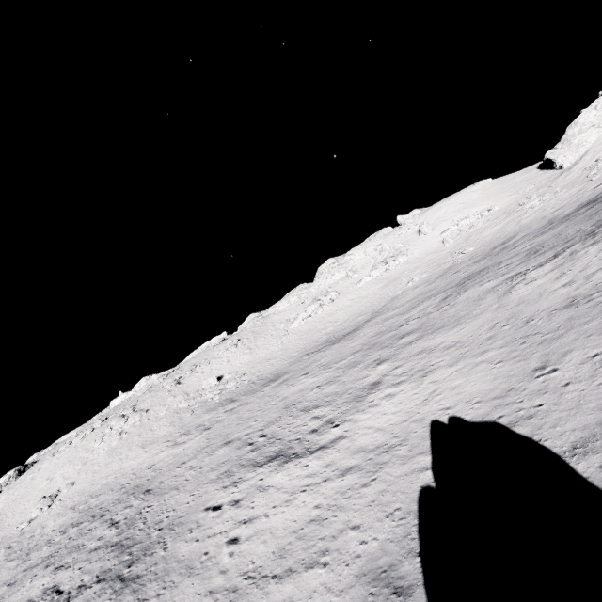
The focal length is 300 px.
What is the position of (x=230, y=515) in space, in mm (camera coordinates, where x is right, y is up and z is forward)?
(-3463, -10622, 14875)

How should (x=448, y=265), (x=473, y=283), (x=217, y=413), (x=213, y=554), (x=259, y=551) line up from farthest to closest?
(x=448, y=265)
(x=217, y=413)
(x=473, y=283)
(x=213, y=554)
(x=259, y=551)

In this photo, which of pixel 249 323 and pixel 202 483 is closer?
pixel 202 483

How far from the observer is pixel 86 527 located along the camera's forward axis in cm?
2220

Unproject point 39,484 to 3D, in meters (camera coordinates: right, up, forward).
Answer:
(-33.81, -23.73, 38.84)

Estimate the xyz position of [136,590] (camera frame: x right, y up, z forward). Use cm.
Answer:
(-703, -1239, 1289)

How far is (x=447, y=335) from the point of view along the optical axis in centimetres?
2073

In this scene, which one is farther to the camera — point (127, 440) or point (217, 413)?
point (127, 440)

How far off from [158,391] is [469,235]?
2349 inches

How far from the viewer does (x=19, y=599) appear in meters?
16.6

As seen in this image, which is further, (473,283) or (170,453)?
(170,453)

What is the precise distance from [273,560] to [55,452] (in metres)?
53.9

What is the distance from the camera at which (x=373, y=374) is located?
21734mm

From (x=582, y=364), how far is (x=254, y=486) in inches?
626

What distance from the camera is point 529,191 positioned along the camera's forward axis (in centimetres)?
5219

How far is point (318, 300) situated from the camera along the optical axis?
2375 inches

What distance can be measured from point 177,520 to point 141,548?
6.26 feet

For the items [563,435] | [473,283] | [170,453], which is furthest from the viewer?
[170,453]

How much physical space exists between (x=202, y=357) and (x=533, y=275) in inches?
2109

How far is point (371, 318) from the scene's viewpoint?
42.1 meters

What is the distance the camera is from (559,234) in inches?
993

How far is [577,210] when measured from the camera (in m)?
31.3

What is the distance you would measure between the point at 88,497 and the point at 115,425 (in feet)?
50.4
